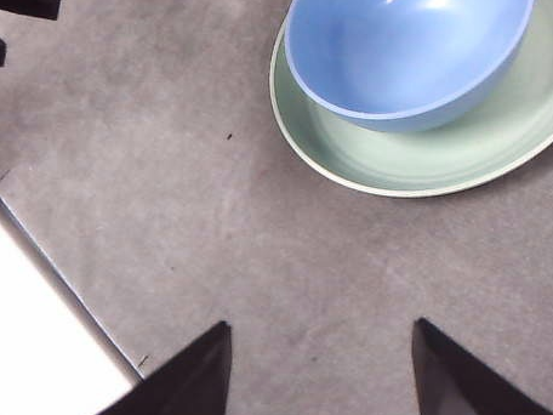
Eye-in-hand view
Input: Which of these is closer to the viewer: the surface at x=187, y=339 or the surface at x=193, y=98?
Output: the surface at x=187, y=339
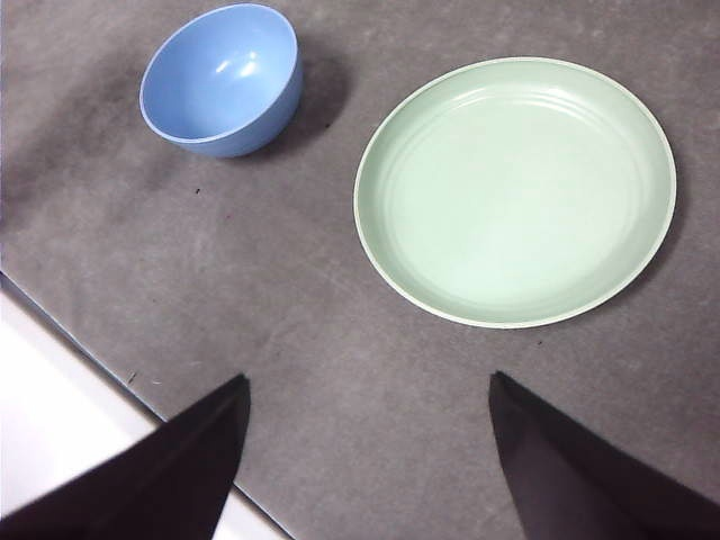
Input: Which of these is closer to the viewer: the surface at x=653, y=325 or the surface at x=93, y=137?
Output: the surface at x=653, y=325
